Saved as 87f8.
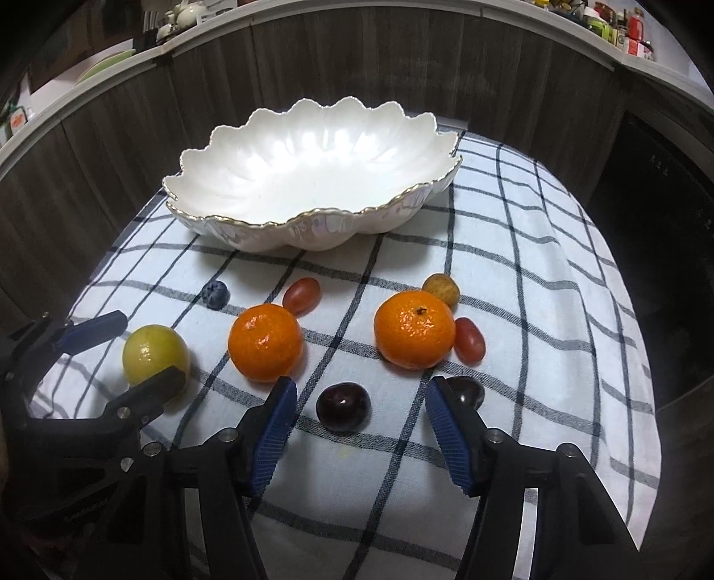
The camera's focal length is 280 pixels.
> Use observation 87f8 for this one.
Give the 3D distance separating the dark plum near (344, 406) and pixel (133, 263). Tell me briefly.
About 28 cm apart.
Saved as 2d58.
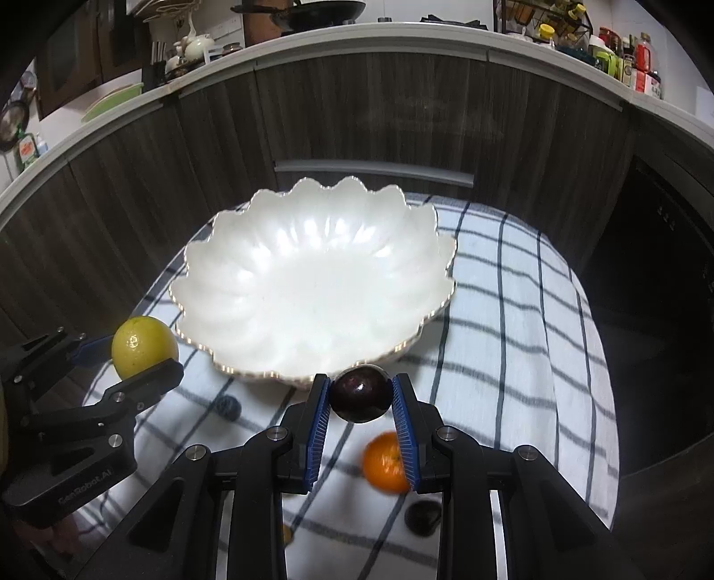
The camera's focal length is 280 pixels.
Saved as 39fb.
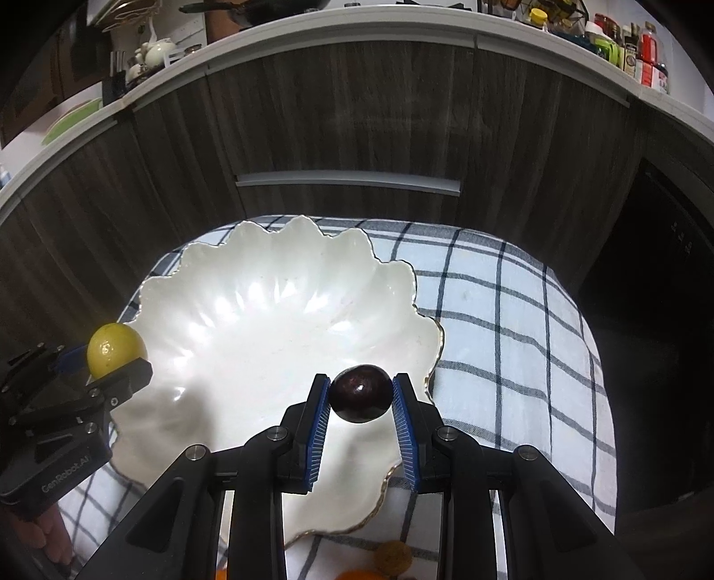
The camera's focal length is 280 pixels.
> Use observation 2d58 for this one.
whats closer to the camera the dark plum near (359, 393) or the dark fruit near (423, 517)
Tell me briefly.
The dark plum is in front.
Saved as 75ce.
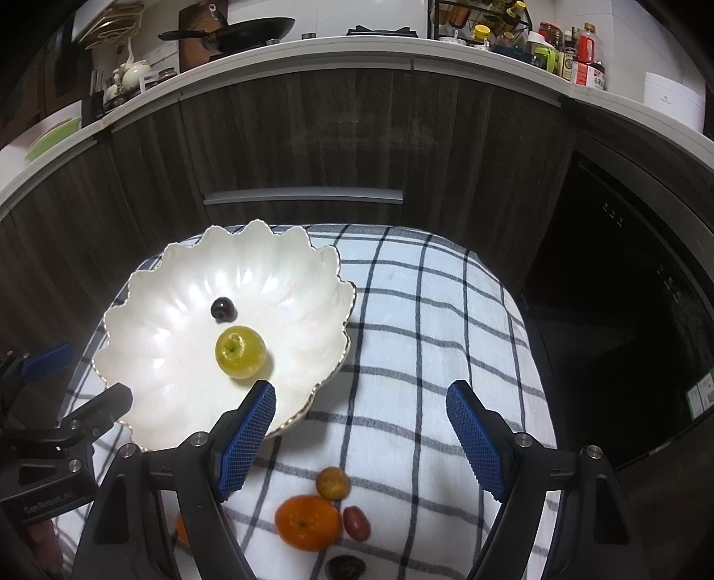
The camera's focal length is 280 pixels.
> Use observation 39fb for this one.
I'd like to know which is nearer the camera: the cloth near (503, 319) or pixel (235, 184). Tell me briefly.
The cloth near (503, 319) is nearer the lens.
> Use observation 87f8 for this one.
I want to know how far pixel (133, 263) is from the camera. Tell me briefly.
Estimated at 23 cm.
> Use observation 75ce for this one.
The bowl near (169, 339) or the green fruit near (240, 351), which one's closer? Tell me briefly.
The green fruit is closer.
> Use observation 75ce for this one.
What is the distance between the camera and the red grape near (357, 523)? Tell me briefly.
I'd estimate 15 cm.
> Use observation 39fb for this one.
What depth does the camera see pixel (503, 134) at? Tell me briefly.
Approximately 42 cm.
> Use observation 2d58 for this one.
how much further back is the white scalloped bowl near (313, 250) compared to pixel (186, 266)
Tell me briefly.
About 9 cm.
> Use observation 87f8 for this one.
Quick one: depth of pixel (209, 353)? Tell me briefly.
It's about 17 cm away.
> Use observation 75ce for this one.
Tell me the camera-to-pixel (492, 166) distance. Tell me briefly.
55 cm or so.
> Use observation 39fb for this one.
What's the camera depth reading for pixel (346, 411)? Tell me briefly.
Estimated at 11 cm.
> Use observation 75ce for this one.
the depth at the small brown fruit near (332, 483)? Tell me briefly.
The depth is 17 cm.
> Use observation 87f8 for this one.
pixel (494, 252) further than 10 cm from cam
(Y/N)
Y
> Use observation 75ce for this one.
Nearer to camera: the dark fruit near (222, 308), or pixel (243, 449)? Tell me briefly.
I'd say pixel (243, 449).
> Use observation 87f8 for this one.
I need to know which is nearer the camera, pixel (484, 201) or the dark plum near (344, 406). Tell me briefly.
The nearer one is the dark plum near (344, 406).
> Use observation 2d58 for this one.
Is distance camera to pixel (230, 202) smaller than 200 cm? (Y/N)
Y
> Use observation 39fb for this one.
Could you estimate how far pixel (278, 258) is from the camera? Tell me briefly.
The depth is 27 cm.
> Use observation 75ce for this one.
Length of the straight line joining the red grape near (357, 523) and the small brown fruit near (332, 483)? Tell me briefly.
Just about 4 cm.
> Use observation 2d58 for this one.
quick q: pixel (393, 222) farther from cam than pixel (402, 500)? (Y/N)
Y
